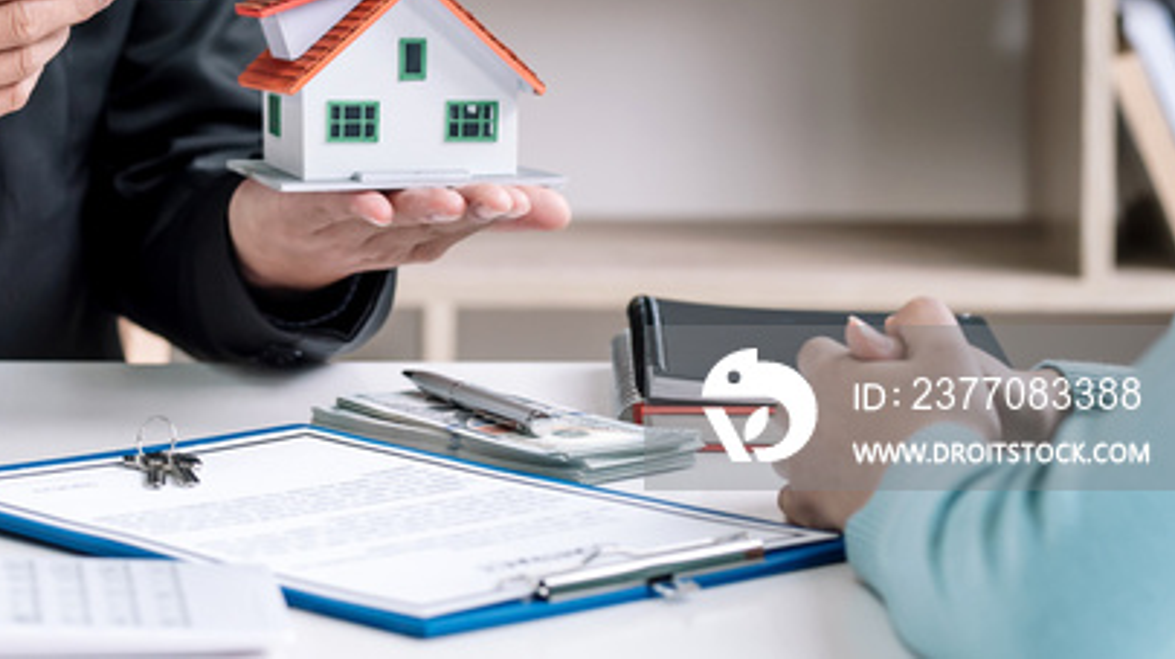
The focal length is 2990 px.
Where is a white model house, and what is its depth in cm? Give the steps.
Pixel: (384, 82)
Endpoints: (236, 10), (517, 126)
Size in the image = sqrt((517 - 236)^2 + (126 - 10)^2) = 304 px
Real size: about 13.2 cm
Depth = focal length * real size / size in the image = 2990 * 13.2 / 304 = 129.8 cm
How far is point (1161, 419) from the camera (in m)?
0.963
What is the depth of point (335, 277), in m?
1.360
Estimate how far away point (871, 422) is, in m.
1.096
